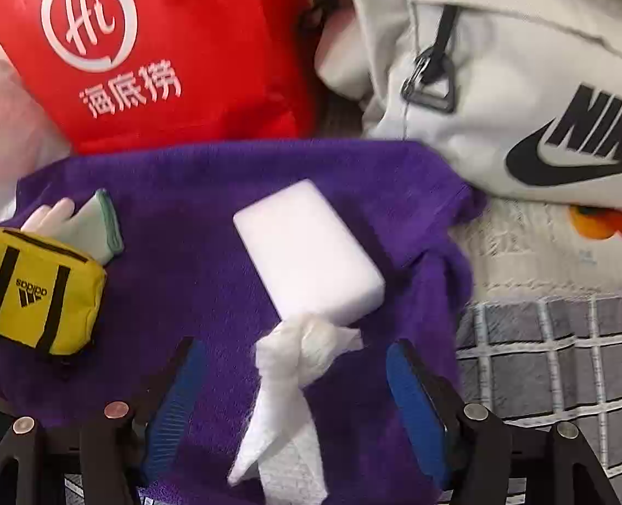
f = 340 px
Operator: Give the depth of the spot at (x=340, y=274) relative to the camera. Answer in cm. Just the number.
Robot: 15.4
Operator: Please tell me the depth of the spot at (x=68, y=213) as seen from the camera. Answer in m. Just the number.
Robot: 0.222
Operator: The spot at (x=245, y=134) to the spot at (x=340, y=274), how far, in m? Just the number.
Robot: 0.128
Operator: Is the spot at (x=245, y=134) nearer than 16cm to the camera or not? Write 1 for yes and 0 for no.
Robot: 0
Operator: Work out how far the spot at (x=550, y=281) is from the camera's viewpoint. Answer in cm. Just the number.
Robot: 16.5
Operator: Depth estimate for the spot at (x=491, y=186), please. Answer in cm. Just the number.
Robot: 19.3
